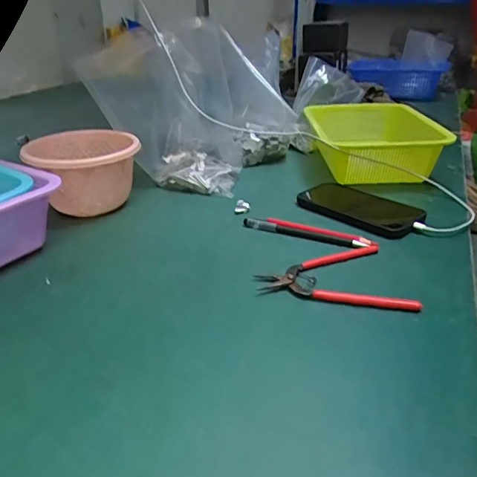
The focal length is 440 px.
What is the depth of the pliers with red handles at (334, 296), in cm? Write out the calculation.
Endpoints: (259, 288), (422, 308)
Actual span: about 17.2 cm
Apparent span = sqrt((422 - 259)^2 + (308 - 288)^2) = 164 px
Distance = focal length * actual span / apparent span = 440 * 17.2 / 164 = 46.1 cm
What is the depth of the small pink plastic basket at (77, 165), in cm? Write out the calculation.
Endpoints: (19, 150), (139, 150)
Actual span: about 16.5 cm
Apparent span = 139 - 19 = 120 px
Distance = focal length * actual span / apparent span = 440 * 16.5 / 120 = 60.5 cm
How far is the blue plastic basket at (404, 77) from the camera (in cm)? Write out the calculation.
Endpoints: (347, 65), (448, 70)
Actual span: about 26.4 cm
Apparent span = sqrt((448 - 347)^2 + (70 - 65)^2) = 101 px
Distance = focal length * actual span / apparent span = 440 * 26.4 / 101 = 115.0 cm
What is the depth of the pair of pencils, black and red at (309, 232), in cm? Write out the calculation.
Endpoints: (244, 219), (376, 245)
Actual span: about 16.3 cm
Apparent span = sqrt((376 - 244)^2 + (245 - 219)^2) = 135 px
Distance = focal length * actual span / apparent span = 440 * 16.3 / 135 = 53.1 cm
